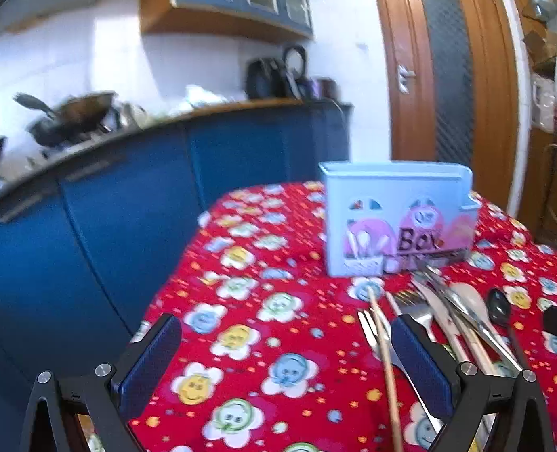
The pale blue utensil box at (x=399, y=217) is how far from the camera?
About 223 mm.
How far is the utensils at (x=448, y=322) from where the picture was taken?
About 164 mm.
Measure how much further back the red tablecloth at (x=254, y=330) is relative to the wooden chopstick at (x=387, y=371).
About 56 mm.
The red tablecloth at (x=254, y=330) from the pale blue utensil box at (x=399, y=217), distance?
About 172 mm.
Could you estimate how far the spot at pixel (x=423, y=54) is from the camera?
About 1034 mm.
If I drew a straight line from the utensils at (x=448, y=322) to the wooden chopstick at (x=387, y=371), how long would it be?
About 73 mm.
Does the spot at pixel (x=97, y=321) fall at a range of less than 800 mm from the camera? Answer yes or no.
Yes.
